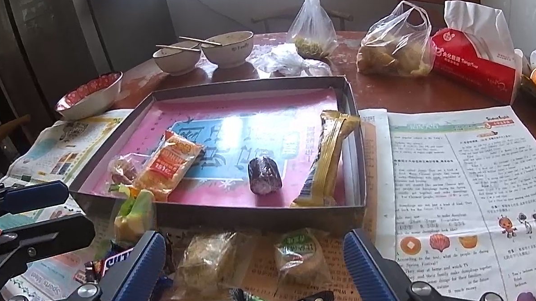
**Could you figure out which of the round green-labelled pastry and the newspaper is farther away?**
the newspaper

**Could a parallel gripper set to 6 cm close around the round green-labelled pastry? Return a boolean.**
true

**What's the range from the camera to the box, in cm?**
approx. 20 cm

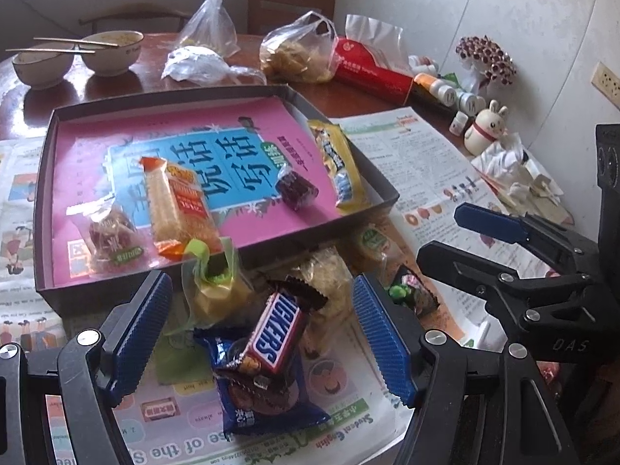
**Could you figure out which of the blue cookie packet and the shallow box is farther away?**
the shallow box

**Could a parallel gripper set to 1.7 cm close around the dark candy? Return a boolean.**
false

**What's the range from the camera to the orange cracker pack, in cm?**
approx. 21 cm

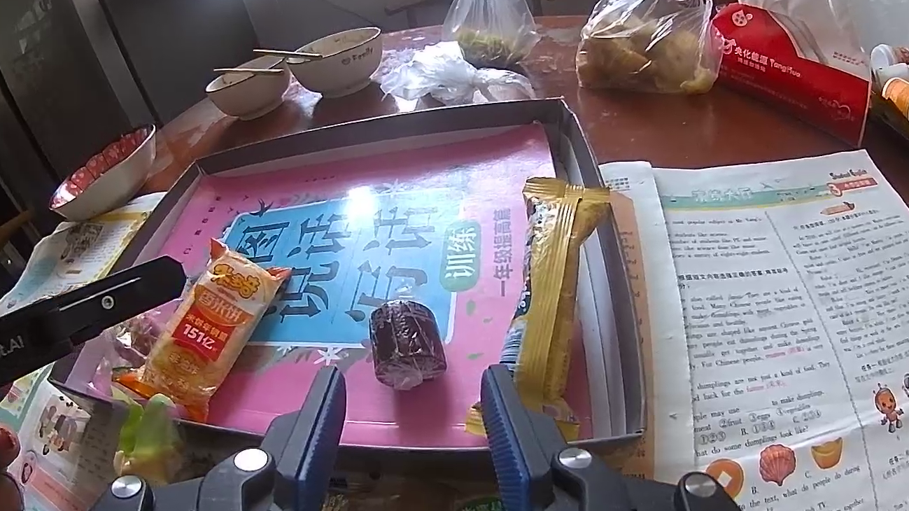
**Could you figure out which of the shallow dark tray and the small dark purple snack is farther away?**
the shallow dark tray

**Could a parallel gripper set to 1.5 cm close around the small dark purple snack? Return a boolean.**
false

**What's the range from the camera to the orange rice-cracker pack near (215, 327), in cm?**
approx. 19 cm

